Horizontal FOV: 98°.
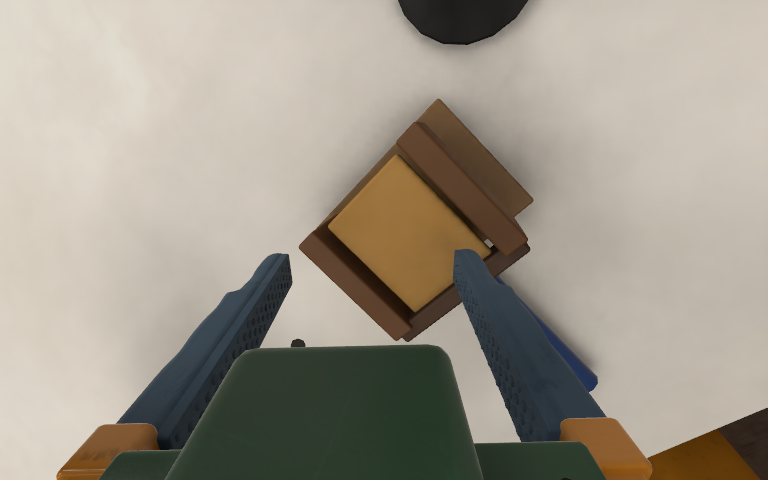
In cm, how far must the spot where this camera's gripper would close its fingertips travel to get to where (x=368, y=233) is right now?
4.5

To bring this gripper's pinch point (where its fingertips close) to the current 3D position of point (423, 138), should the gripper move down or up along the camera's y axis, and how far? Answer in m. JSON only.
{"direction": "up", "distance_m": 0.067}

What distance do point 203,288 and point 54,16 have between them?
27.0 centimetres

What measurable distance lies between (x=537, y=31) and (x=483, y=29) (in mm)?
37

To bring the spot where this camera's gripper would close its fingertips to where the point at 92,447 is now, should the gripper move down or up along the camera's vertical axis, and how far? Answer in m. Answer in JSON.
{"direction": "down", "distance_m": 0.028}

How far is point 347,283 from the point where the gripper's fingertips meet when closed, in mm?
51

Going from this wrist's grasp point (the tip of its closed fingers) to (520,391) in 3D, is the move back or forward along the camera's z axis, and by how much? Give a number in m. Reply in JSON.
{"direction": "back", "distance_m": 0.082}

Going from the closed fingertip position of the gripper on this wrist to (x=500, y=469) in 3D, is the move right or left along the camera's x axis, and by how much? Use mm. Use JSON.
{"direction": "right", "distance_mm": 24}

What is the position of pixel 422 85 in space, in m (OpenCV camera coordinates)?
(0.029, -0.116, 0.251)

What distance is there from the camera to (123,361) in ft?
1.36

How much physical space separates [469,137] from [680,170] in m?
0.15

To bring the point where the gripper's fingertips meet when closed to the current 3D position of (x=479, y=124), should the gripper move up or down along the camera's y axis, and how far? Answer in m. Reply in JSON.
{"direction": "up", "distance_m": 0.100}

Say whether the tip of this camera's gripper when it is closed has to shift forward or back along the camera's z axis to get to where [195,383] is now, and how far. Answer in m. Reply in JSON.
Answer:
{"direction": "back", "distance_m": 0.082}

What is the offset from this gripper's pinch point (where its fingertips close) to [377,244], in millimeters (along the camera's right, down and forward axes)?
(2, -10, 43)

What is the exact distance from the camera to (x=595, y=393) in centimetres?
30.4

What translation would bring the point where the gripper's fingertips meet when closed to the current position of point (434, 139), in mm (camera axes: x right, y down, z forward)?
(33, -67, 11)

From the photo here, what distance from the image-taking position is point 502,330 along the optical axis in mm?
104

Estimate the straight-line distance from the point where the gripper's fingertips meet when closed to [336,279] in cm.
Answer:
5.4

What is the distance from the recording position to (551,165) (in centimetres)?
25.1

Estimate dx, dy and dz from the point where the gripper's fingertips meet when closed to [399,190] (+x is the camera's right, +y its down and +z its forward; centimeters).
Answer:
(1.5, -4.2, 2.9)
